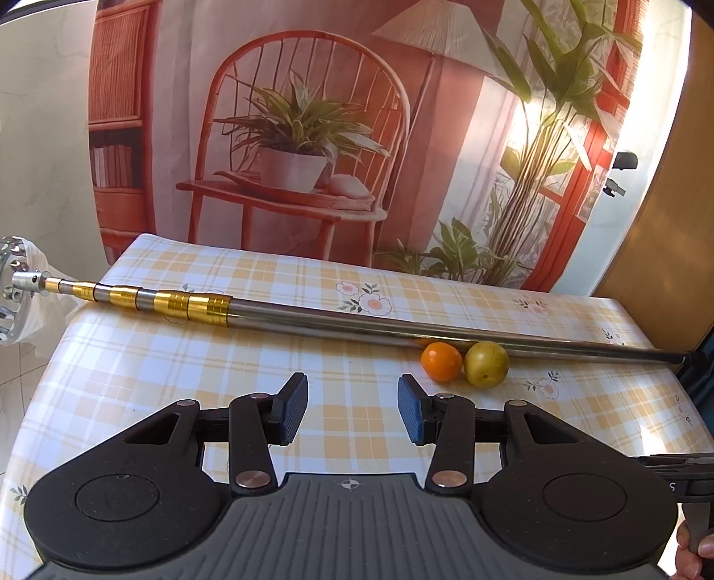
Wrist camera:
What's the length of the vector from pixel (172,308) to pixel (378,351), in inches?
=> 8.1
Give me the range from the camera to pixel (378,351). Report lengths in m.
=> 0.325
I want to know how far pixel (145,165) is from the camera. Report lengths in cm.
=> 59.6
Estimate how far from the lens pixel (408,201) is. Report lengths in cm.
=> 68.3
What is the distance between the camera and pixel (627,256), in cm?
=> 54.2
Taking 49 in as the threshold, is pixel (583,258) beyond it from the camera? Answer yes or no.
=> No
